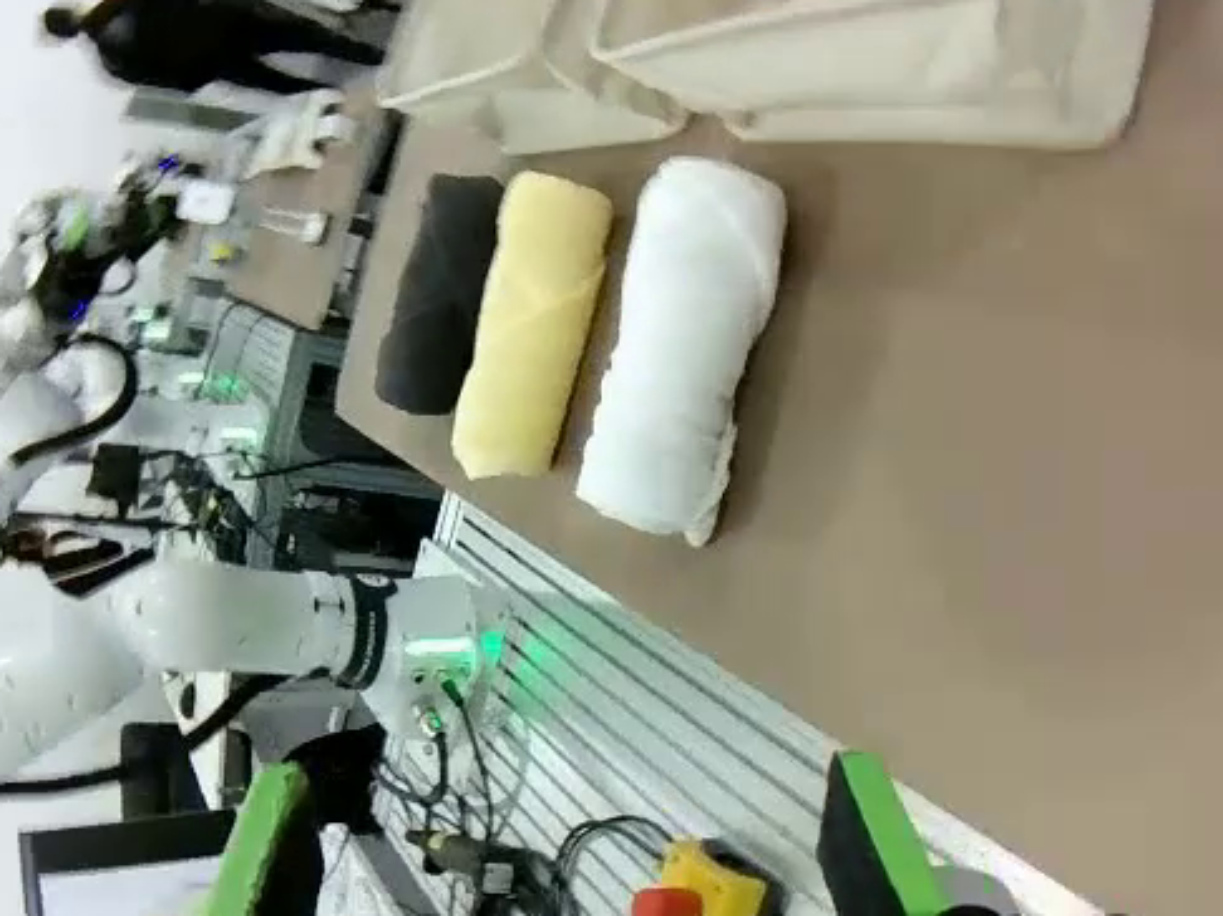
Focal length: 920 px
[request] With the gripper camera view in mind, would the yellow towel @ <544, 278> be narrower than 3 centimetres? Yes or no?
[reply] No
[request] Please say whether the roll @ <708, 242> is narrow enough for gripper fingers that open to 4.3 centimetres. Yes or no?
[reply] No
